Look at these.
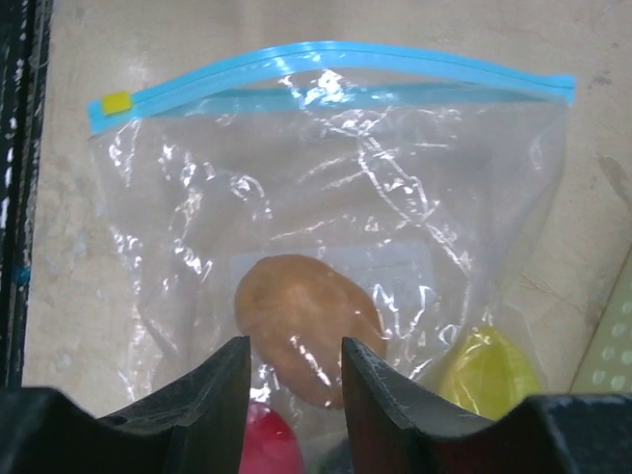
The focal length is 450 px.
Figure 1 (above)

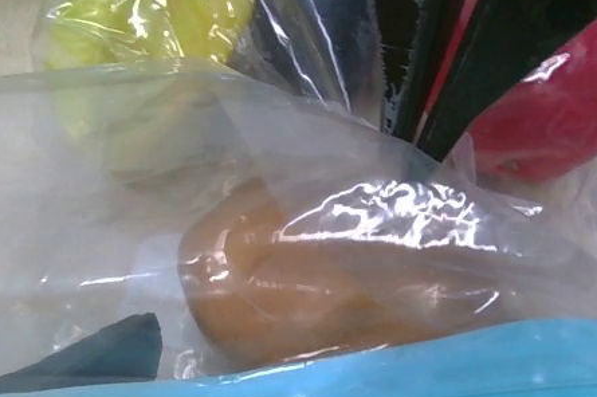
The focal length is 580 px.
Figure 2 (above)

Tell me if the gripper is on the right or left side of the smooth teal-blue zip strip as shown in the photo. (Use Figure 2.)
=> Left
